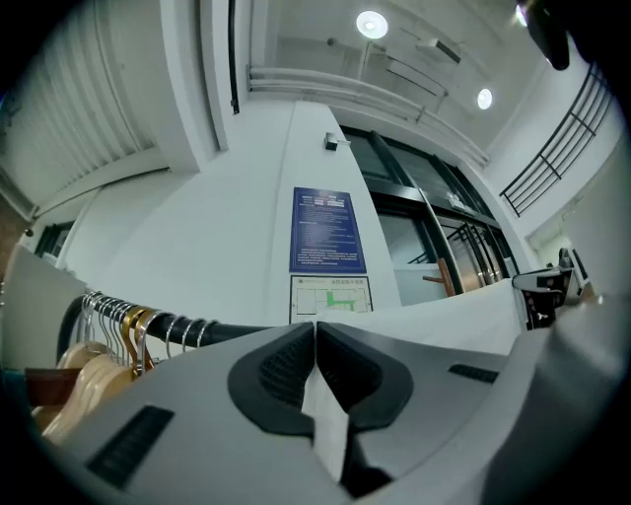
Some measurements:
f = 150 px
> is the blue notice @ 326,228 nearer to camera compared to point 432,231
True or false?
True
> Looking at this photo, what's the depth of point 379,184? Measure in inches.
51
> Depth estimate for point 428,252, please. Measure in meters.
1.26
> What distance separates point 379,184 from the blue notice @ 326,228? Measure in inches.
41
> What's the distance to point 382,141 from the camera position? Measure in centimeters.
204
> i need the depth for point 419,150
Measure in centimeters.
252
